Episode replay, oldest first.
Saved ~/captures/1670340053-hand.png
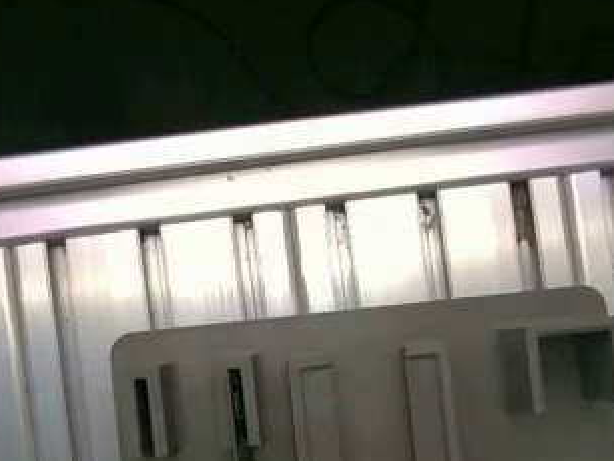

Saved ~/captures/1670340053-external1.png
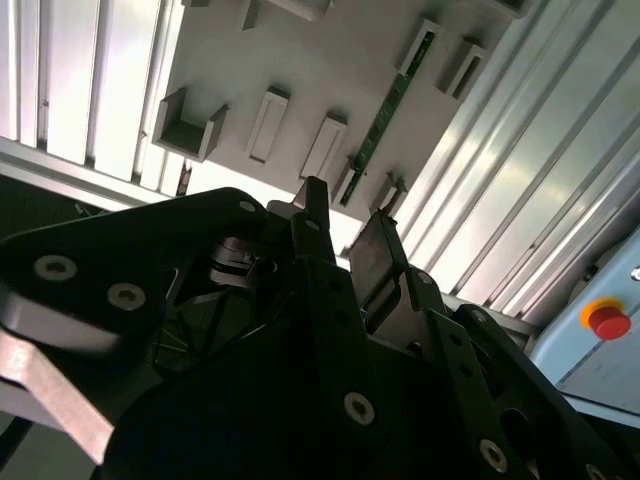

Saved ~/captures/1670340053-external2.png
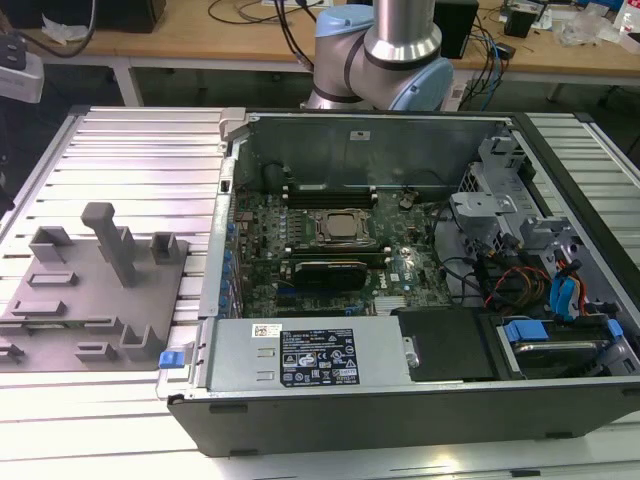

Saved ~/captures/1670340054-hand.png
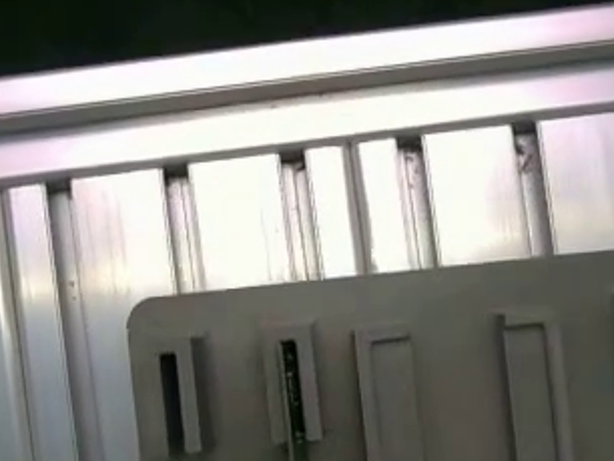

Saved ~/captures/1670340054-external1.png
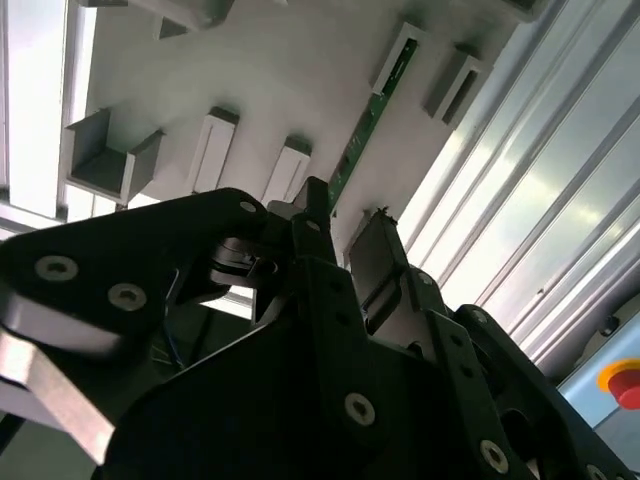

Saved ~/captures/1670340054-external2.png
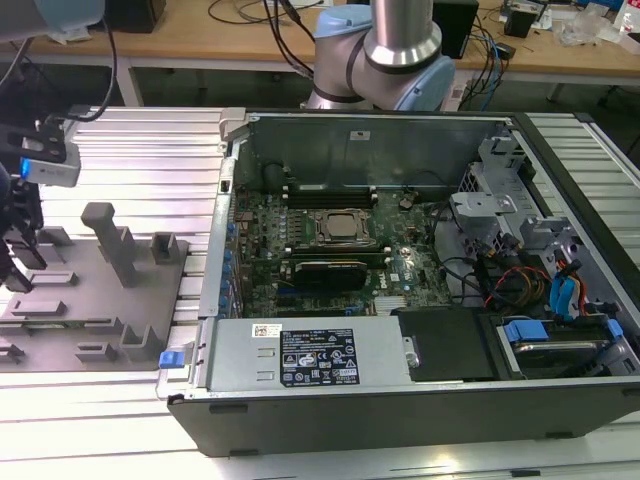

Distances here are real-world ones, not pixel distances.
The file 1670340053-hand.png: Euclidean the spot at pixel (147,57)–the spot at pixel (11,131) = 22.8 cm.
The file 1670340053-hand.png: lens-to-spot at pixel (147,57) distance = 121.4 cm.
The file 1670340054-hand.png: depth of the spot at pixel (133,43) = 114.5 cm.
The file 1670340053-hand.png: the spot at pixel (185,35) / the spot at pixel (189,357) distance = 96.5 cm.
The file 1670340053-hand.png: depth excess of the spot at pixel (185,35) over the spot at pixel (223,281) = 88.0 cm.
